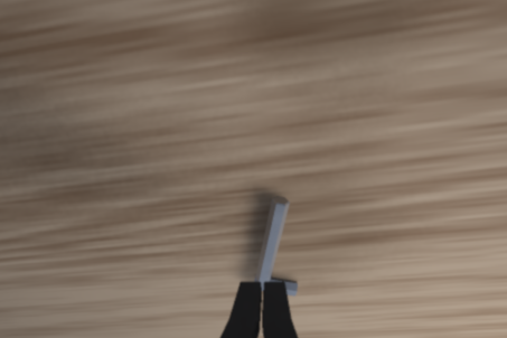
Check which is nearer my gripper tips — point (313,281) or the hex key near (272,244). Answer: the hex key near (272,244)
